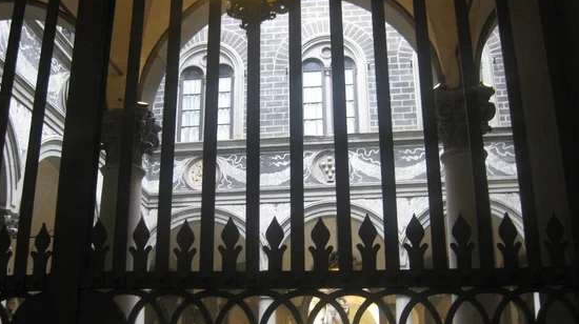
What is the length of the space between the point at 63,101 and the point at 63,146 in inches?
389

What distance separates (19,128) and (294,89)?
28.0ft

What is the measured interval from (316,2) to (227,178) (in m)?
4.74

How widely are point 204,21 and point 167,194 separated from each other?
6.20 metres

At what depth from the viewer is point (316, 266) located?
228 cm

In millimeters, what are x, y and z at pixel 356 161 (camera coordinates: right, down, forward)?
(1445, -11, 14459)

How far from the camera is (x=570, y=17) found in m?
2.46

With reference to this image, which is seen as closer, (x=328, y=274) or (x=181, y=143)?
(x=328, y=274)

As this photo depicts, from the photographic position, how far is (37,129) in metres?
2.69

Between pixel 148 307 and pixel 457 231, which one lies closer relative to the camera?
pixel 457 231

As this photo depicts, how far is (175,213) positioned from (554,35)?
1257 centimetres

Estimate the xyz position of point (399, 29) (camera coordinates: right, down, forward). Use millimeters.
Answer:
(1338, -1607, 8151)

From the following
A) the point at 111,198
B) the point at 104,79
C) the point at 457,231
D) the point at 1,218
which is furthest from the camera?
the point at 1,218

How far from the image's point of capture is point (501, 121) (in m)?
14.1

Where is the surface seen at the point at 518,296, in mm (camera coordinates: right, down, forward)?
(749, 439, 2183)

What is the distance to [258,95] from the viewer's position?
8.61 feet

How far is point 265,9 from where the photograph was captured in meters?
5.03

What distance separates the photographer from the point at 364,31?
1555 cm

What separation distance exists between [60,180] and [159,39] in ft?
19.0

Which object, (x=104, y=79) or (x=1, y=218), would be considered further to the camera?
(x=1, y=218)

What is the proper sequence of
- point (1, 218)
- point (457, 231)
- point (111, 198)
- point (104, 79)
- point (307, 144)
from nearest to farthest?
1. point (457, 231)
2. point (104, 79)
3. point (111, 198)
4. point (1, 218)
5. point (307, 144)

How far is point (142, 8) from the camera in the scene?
9.02ft

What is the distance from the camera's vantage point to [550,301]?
2.16m
